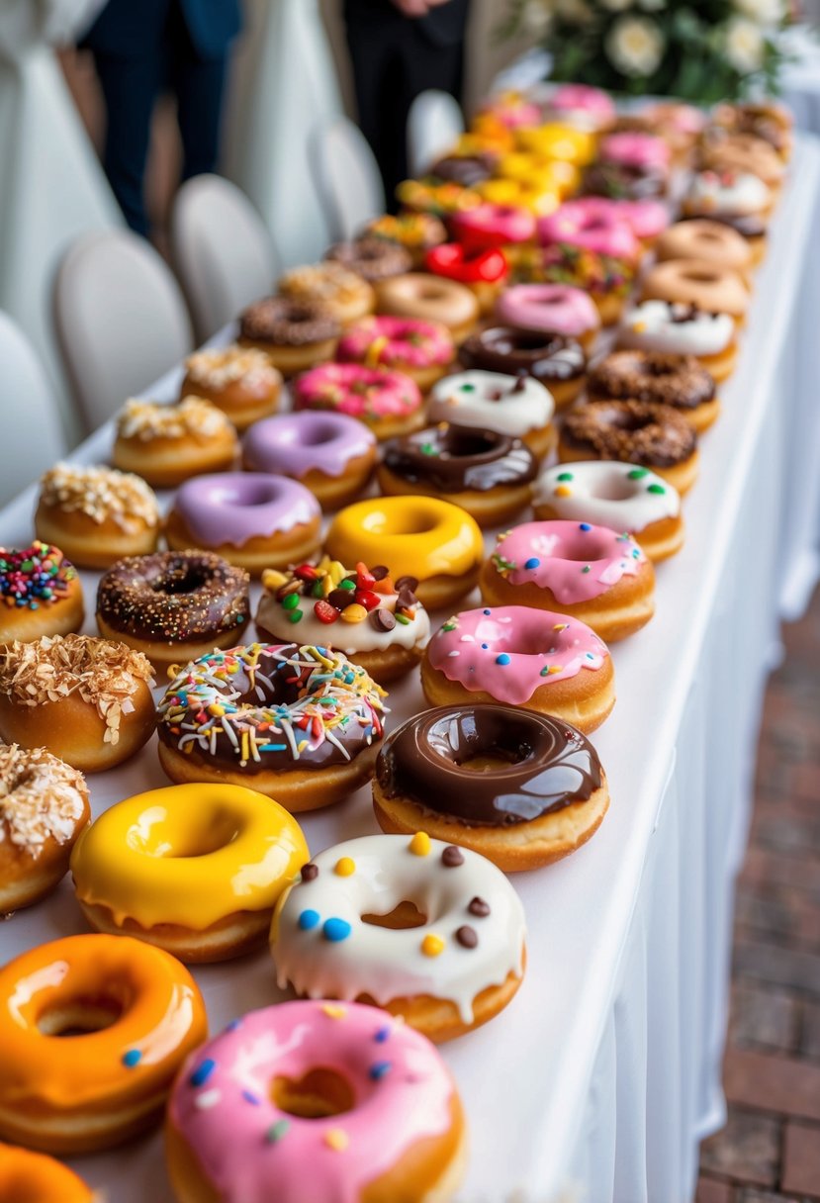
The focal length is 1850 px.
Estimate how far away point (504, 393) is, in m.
1.052
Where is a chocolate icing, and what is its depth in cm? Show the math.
Position in the image: (495, 789)
Endpoints: (377, 761), (600, 768)
Apparent span = sqrt((600 - 377)^2 + (768 - 761)^2) = 223 px
Physical span ≈ 8.9 cm
Depth = focal length * physical span / apparent span = 1850 * 8.9 / 223 = 73.8 cm
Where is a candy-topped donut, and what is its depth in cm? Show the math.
Position in the image: (403, 957)
Endpoints: (278, 911), (523, 954)
Apparent span = sqrt((523 - 278)^2 + (954 - 911)^2) = 249 px
Physical span ≈ 9.0 cm
Depth = focal length * physical span / apparent span = 1850 * 9.0 / 249 = 66.9 cm
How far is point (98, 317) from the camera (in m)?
1.290
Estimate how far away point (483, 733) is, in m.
0.777
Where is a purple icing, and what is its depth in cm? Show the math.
Position in the image: (243, 507)
Endpoints: (176, 508), (318, 503)
Apparent span = sqrt((318 - 176)^2 + (508 - 503)^2) = 142 px
Physical span ≈ 7.2 cm
Depth = focal length * physical span / apparent span = 1850 * 7.2 / 142 = 93.8 cm
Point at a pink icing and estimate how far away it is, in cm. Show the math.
Position in the image: (512, 651)
Endpoints: (428, 651), (606, 649)
Apparent span = sqrt((606 - 428)^2 + (651 - 649)^2) = 178 px
Physical span ≈ 7.8 cm
Depth = focal length * physical span / apparent span = 1850 * 7.8 / 178 = 81.1 cm
